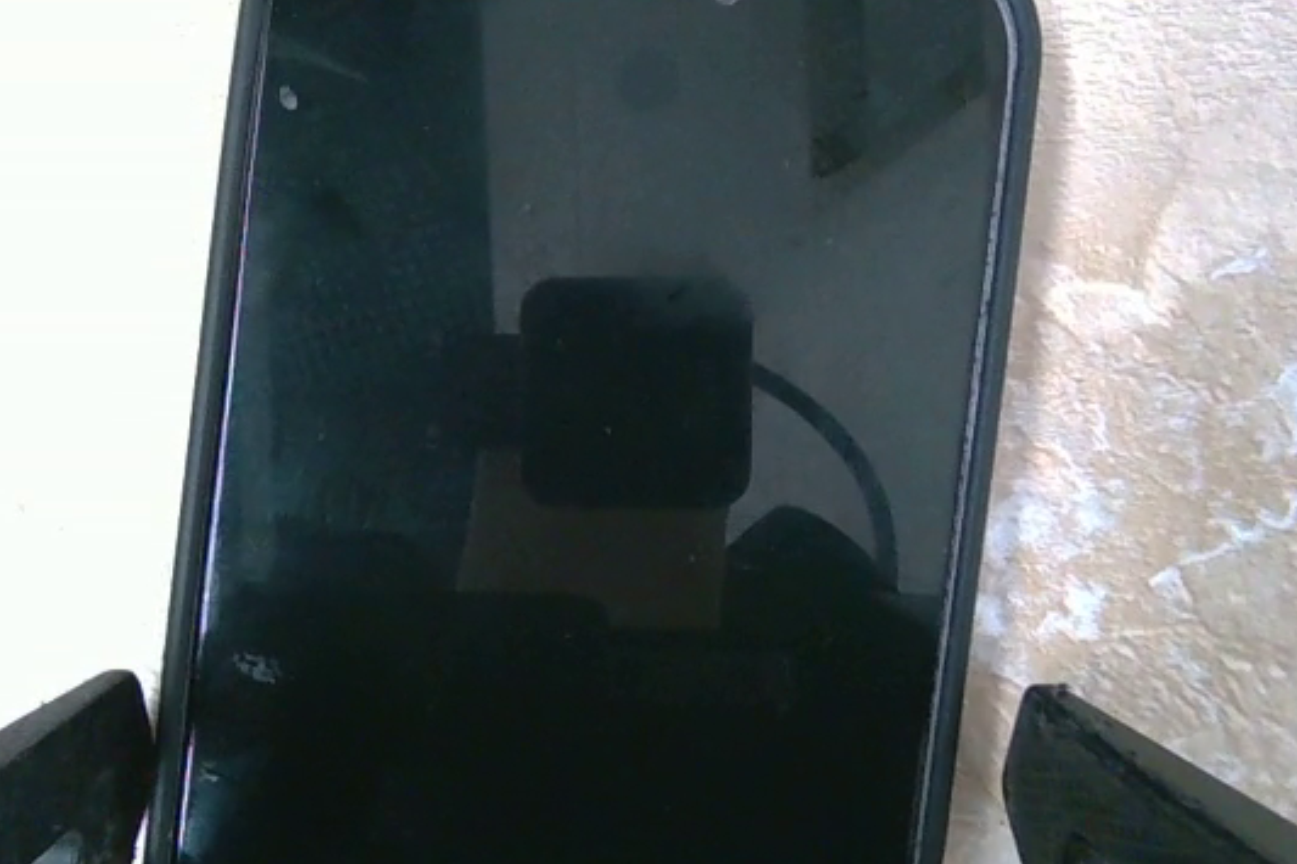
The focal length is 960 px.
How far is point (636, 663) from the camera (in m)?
0.091
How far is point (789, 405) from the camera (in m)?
0.094
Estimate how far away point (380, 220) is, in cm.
9.1
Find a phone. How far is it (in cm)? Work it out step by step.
Pixel: (619, 203)
Edges: (196, 411), (984, 503)
Apparent size = sqrt((984 - 196)^2 + (503 - 411)^2) = 793 px
Actual size: about 7.7 cm
Depth = focal length * actual size / apparent size = 960 * 7.7 / 793 = 9.3 cm
